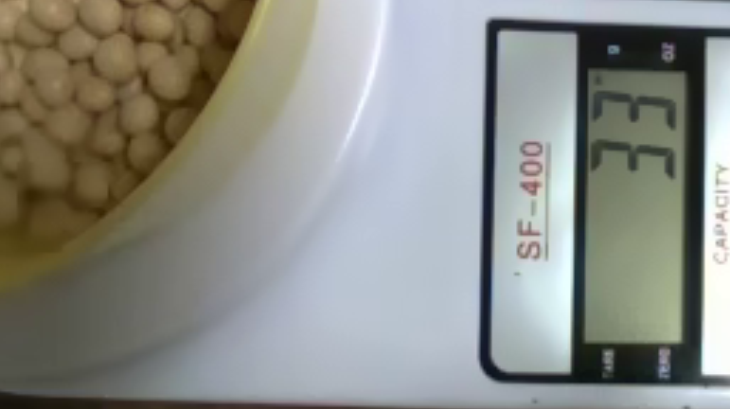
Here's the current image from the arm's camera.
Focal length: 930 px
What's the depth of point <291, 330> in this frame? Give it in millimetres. Roughly 180 millimetres from the viewpoint.
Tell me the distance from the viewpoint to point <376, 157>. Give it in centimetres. That's 17.9 centimetres.
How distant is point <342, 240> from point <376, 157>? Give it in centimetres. Around 1.7 centimetres, point to point.
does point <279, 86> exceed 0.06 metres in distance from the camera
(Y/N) Y
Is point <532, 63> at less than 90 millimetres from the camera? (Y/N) N
